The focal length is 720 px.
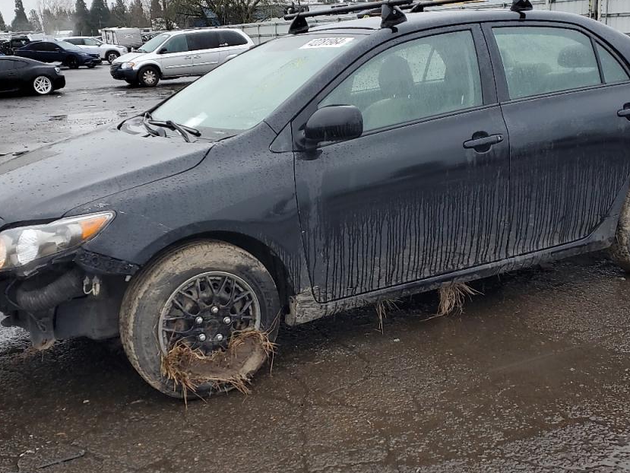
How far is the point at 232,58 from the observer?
4784 millimetres

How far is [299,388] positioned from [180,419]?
0.60 m

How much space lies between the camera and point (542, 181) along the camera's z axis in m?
4.07

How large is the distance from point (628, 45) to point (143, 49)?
2170 centimetres

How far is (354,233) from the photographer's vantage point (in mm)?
3581

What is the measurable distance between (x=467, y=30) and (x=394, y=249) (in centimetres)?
133

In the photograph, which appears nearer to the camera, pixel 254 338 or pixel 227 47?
pixel 254 338

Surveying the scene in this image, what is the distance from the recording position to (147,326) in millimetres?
3197

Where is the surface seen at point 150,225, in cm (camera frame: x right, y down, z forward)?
(-72, -5, 314)

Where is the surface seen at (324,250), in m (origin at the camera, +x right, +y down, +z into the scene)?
(0.04, 0.07, 3.53)

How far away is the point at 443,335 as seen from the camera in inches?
158

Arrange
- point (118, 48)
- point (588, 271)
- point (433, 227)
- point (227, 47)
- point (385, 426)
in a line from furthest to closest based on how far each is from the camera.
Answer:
point (118, 48) > point (227, 47) > point (588, 271) > point (433, 227) > point (385, 426)

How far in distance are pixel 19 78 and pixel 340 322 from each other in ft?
64.7

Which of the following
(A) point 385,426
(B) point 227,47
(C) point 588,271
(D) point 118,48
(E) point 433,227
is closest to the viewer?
(A) point 385,426

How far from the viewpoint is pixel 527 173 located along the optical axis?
401 centimetres

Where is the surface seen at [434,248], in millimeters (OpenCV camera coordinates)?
(628, 61, 3822)

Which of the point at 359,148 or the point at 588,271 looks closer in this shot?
the point at 359,148

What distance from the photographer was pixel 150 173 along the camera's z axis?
3247 mm

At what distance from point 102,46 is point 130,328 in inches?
1683

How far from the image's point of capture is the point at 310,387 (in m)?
3.49

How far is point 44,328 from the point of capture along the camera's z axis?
3.18 metres

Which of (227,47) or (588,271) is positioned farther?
(227,47)

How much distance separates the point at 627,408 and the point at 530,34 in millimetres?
2169
